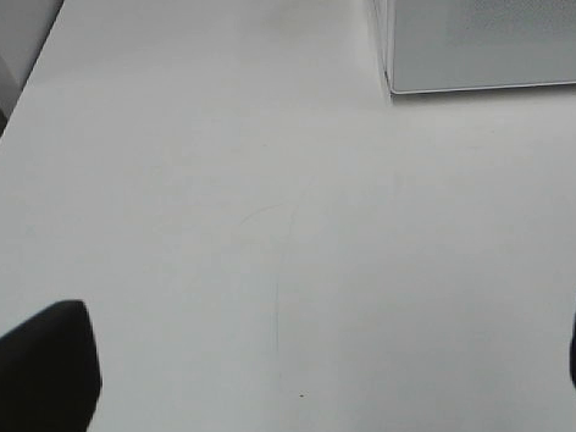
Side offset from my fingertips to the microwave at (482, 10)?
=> Right 11.8 cm
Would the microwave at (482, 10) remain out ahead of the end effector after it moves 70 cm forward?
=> No
